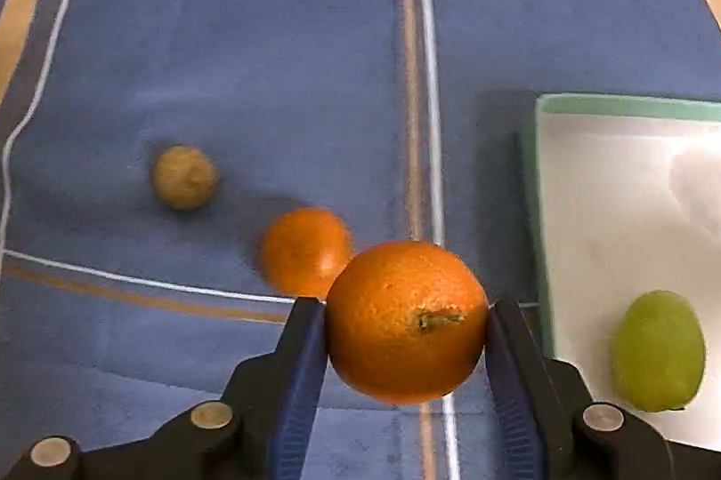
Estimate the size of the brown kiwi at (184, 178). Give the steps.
Physical size ≈ 2.7 cm
Endpoints: (184, 145), (184, 212)
Apparent size = 212 - 145 = 67 px
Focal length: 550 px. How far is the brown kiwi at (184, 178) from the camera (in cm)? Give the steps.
Distance = focal length × physical size / apparent size = 550 × 2.7 / 67 = 22.2 cm
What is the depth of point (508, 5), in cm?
28.7
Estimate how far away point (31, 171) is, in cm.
21.7
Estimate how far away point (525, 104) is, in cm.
26.2
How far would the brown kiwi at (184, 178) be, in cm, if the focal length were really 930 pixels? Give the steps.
Distance = focal length × physical size / apparent size = 930 × 2.7 / 67 = 37.5 cm
